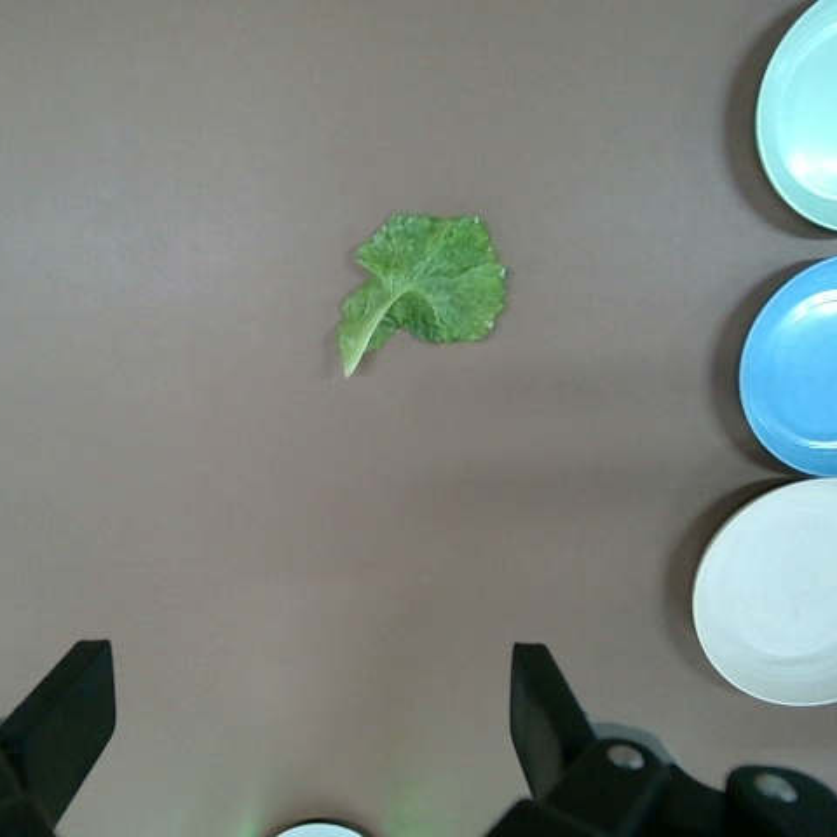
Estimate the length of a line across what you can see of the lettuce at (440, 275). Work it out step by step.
Physical span ≈ 14.1 cm
Edges: (342, 304), (498, 259)
Apparent span = √((498 − 342)² + (304 − 259)²) = 162 px
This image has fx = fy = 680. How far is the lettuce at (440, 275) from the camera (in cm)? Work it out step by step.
Depth = focal length × physical span ÷ apparent span = 680 × 14.1 ÷ 162 = 59.2 cm
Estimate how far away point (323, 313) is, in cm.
60.4
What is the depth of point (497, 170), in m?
0.58
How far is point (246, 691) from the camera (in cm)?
67.2
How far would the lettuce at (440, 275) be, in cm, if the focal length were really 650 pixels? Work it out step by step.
Depth = focal length × physical span ÷ apparent span = 650 × 14.1 ÷ 162 = 56.6 cm
